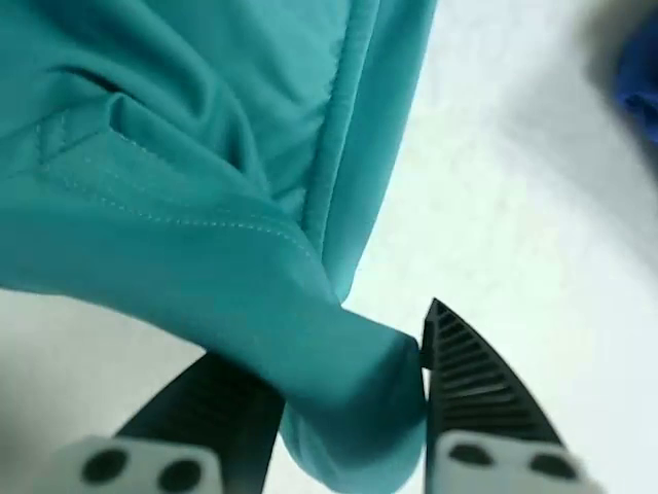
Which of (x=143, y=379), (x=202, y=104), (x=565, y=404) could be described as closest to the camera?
(x=202, y=104)

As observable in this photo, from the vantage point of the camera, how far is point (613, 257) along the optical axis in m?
0.18

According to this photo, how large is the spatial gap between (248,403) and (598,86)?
0.16 meters

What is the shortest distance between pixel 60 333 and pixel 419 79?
0.459 ft

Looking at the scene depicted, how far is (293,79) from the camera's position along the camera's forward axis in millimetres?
133

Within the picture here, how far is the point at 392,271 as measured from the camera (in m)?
0.17

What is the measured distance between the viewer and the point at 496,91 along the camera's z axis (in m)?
0.16

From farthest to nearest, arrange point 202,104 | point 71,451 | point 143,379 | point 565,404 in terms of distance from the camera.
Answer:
point 565,404 > point 143,379 > point 202,104 > point 71,451

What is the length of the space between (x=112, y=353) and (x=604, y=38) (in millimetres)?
198

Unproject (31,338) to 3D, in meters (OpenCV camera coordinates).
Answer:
(-0.090, 0.030, 0.144)

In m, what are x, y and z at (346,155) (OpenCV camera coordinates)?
(0.007, -0.026, 0.142)

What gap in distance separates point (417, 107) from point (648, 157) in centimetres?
9.5

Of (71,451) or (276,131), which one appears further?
(276,131)

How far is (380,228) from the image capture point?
0.16m

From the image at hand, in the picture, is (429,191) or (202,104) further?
(429,191)

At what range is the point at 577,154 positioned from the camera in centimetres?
17.0

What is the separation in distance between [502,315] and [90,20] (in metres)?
0.16

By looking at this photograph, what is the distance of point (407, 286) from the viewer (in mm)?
167

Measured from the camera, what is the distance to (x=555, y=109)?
165 millimetres

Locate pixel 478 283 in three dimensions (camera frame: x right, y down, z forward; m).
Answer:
(0.057, 0.016, 0.173)

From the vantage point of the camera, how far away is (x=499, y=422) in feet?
0.27

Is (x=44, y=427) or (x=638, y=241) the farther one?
(x=638, y=241)

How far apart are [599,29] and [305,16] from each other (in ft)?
0.35
